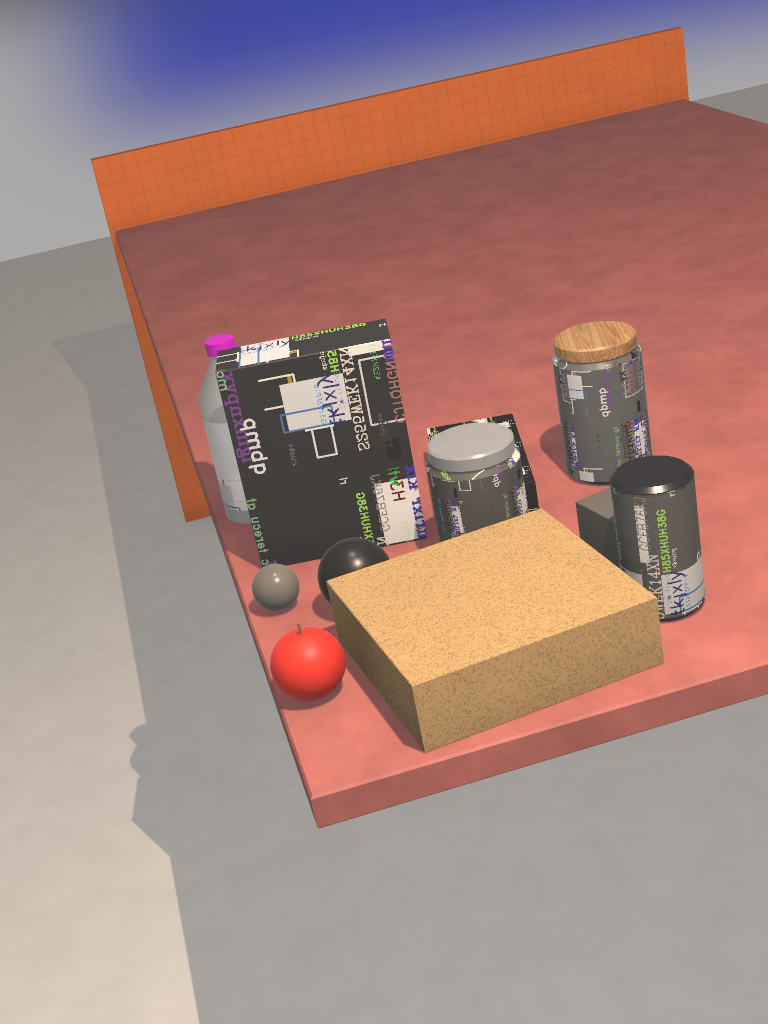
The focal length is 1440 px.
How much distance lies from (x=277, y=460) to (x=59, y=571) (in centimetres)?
172.9

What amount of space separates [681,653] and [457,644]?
0.600 feet

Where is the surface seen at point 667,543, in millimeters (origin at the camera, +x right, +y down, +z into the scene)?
(223, 25, 1131)

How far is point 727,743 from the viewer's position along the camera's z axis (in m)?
2.05

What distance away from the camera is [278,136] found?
9.171ft

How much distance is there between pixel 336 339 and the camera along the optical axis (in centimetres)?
131.2

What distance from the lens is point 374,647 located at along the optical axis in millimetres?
1110

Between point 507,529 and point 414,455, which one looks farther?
point 414,455

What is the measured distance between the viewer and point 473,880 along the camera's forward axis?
1885mm

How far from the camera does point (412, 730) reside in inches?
42.39

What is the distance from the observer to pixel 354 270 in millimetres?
2248

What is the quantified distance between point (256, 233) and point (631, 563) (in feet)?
5.18

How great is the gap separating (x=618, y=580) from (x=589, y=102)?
2.02m

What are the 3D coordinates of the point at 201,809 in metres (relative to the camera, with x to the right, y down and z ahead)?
(-0.270, 0.441, 2.130)

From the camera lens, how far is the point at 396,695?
109.1cm

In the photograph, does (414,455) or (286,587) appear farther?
(414,455)

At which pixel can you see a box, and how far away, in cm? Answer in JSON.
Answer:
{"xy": [493, 626], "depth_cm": 109.0}
